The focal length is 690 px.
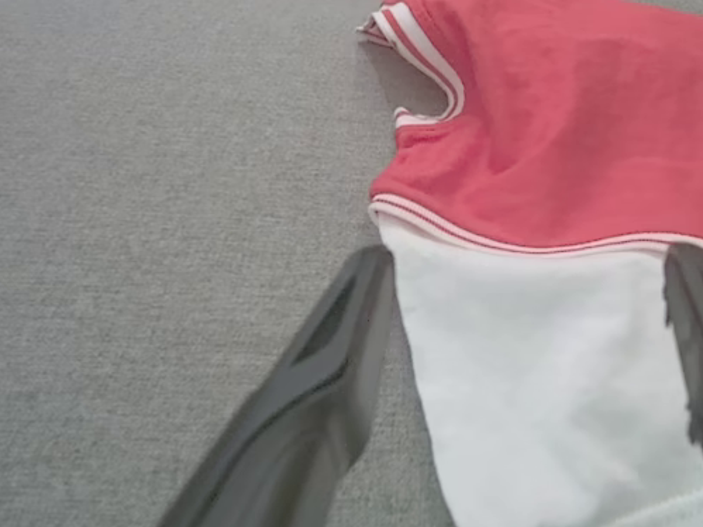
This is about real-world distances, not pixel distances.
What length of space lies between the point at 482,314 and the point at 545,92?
0.105 metres

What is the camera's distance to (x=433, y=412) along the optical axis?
0.180 m

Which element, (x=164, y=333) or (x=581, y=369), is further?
(x=164, y=333)

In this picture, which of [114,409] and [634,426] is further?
[114,409]

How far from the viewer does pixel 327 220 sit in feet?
0.800

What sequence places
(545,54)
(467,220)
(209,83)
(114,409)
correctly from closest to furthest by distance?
(114,409) → (467,220) → (545,54) → (209,83)

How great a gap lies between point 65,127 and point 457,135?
148mm

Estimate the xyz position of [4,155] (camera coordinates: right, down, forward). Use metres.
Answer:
(-0.120, -0.039, 0.276)

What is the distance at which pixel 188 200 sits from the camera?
25.4cm

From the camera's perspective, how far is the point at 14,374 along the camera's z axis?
20.4 centimetres

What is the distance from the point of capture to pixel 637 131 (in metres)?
0.254

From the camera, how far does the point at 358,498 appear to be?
0.175 meters

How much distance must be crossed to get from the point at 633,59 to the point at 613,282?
0.132 meters

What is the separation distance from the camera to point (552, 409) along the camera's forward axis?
0.570ft

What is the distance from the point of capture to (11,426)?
0.635ft

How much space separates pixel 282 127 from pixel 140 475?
0.494ft

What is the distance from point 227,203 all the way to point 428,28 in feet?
0.352

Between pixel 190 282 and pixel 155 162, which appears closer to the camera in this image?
pixel 190 282

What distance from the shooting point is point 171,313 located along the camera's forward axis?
0.216m

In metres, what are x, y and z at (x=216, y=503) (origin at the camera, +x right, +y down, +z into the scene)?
(-0.012, 0.023, 0.072)

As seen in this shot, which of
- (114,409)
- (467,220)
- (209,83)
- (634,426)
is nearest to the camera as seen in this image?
(634,426)

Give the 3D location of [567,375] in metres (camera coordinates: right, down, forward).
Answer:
(0.057, 0.030, 0.179)

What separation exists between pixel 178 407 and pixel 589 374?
0.107 m
